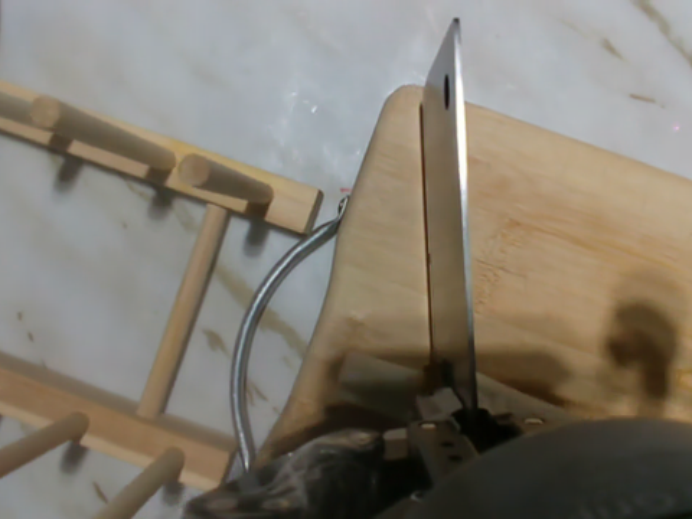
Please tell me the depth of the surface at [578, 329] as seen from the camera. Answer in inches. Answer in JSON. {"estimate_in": 10.3}
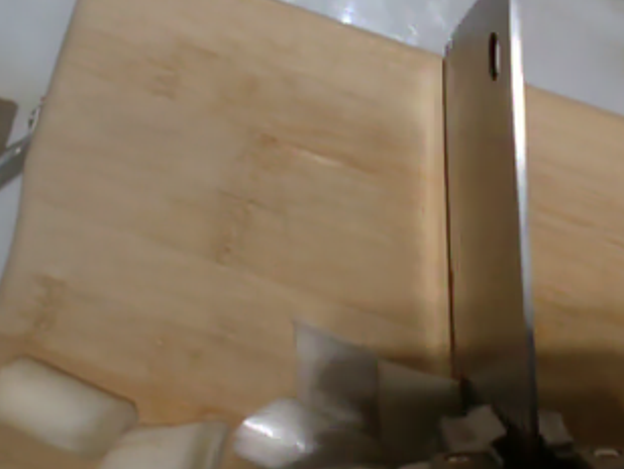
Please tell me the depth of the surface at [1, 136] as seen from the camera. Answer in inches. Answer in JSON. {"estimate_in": 11.0}
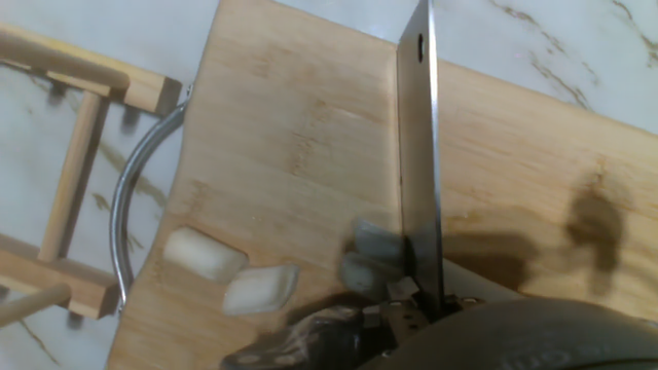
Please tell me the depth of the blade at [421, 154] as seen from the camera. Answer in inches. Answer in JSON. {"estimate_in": 6.6}
